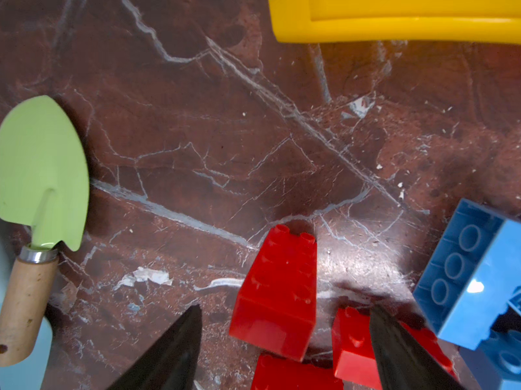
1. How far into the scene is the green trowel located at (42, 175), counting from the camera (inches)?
6.1 in
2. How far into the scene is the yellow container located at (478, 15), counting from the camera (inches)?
3.0 in
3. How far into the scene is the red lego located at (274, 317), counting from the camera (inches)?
3.4 in
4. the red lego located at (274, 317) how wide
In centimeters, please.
3.1 cm
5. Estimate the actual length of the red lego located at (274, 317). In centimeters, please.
6.1 cm
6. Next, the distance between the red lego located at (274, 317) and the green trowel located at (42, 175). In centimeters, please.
19.2 cm
